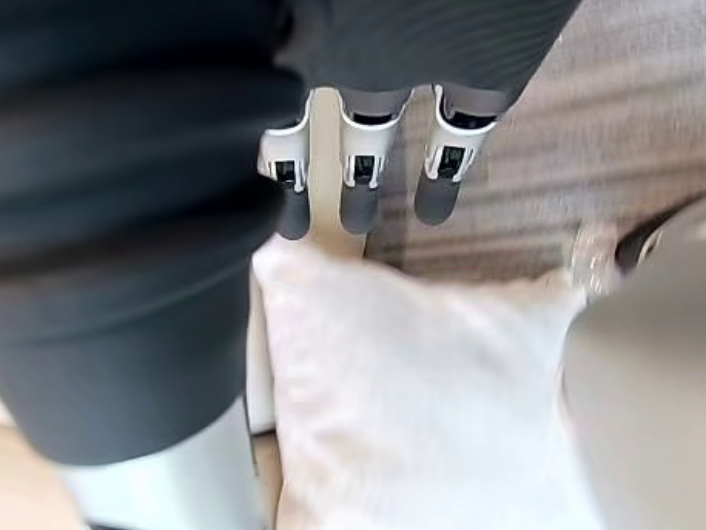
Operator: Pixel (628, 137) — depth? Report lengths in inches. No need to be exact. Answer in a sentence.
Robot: The distance from the camera to pixel (628, 137) is 21in.
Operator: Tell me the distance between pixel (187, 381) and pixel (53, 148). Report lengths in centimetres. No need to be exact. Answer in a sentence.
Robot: A string stretched from pixel (187, 381) to pixel (53, 148) would measure 3cm.
